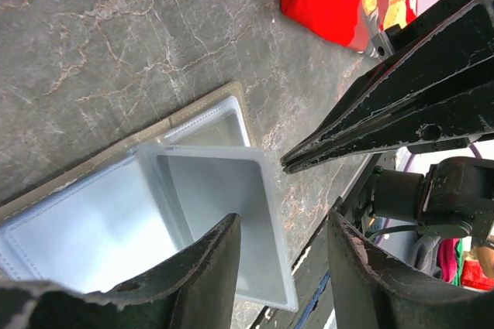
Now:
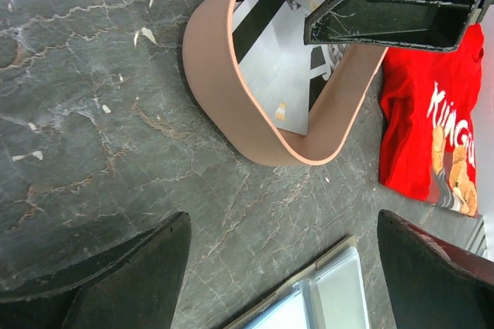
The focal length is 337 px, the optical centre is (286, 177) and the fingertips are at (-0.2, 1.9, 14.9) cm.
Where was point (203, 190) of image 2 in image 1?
out of view
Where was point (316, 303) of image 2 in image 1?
[168, 178]
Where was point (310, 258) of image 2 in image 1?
[162, 113]
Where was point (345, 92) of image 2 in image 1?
out of view
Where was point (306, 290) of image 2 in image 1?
[153, 157]
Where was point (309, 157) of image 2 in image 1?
out of view
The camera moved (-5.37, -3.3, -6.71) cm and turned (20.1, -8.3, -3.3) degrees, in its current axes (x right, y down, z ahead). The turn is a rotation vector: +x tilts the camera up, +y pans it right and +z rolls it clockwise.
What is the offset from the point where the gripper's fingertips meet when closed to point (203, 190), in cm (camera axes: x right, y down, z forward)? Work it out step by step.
Same point in image 1: out of view, so can't triangulate
Depth ≈ 17.6 cm
Right of the camera = (x - centre x) * depth / focal length = (203 - 286) * 17.6 / 337 = -4.3 cm
Down from the camera = (y - centre y) * depth / focal length = (190 - 177) * 17.6 / 337 = 0.7 cm
From the fingertips = (right, down, depth) - fingertips = (-4.3, 0.7, 17.6) - (-0.2, 1.9, 14.9) = (-4.1, -1.2, 2.7) cm
Between the fingers? no
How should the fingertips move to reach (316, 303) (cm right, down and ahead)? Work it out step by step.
Same point in image 1: (168, 178)
Lens distortion: small
Without the rotation = (168, 178) rotated by (-20.1, 8.3, 3.3) degrees = (212, 293)
Parallax in x = 212 - 316 = -104 px
Pixels from centre = 212 - 286 = -74 px
Depth = (focal length * move right - pixels from centre * move ahead) / parallax = (337 * (-5.37) - (-74) * (-6.71)) / (-104) = (-1809.69 - 496.54) / (-104) = -2306.23 / (-104) = 22.2 cm
Right of the camera = (x - centre x) * depth / focal length = (316 - 286) * 22.2 / 337 = 2.0 cm
Down from the camera = (y - centre y) * depth / focal length = (303 - 177) * 22.2 / 337 = 8.3 cm
From the fingertips = (right, down, depth) - fingertips = (2.0, 8.3, 22.2) - (-0.2, 1.9, 14.9) = (2.2, 6.4, 7.3) cm
Between the fingers? no
